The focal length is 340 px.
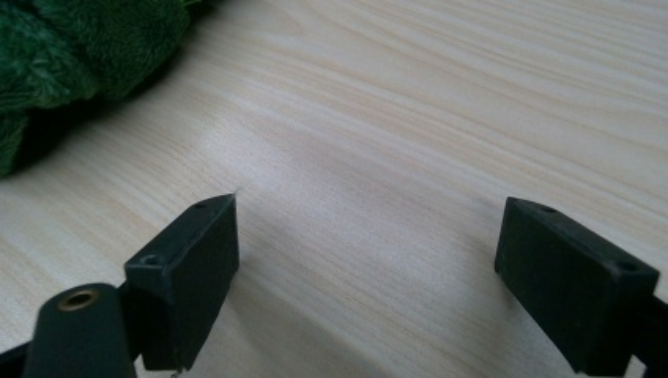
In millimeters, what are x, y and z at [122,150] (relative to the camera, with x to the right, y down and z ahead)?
(-77, -14, 124)

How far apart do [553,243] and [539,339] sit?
0.128 feet

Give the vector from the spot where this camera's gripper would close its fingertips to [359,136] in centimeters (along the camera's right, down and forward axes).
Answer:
(0.1, -2.6, 1.5)

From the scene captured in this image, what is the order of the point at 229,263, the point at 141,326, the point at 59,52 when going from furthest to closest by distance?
1. the point at 59,52
2. the point at 229,263
3. the point at 141,326

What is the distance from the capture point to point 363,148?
125 mm

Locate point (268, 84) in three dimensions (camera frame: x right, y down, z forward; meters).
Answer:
(-0.027, -0.043, 0.141)

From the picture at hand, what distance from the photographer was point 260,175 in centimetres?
11.9

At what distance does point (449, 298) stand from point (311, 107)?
84 millimetres

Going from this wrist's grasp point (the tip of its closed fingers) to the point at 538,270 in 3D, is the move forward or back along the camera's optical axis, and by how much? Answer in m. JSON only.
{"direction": "back", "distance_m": 0.037}

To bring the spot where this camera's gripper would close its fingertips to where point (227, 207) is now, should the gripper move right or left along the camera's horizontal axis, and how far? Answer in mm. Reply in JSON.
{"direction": "left", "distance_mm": 34}

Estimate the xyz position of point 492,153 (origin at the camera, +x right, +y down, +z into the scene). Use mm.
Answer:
(58, -13, 124)

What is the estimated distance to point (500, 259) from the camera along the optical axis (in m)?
0.098

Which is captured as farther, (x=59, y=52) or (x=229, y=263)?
(x=59, y=52)

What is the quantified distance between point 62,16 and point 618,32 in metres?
0.221

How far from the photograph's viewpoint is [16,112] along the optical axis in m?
0.106

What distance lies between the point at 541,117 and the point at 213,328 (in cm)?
13.7

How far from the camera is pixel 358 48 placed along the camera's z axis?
0.497 ft

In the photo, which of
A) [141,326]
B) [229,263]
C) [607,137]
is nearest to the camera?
[141,326]

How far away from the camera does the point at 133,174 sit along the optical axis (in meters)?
0.119

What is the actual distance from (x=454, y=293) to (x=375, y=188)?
0.041m

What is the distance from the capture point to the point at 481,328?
0.311ft

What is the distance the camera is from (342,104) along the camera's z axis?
0.444ft

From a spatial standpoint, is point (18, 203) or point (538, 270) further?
point (18, 203)

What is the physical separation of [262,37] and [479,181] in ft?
0.370

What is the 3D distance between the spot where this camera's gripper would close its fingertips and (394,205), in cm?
1.2

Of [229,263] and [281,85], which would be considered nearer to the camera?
[229,263]

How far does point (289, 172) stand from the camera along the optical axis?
0.393ft
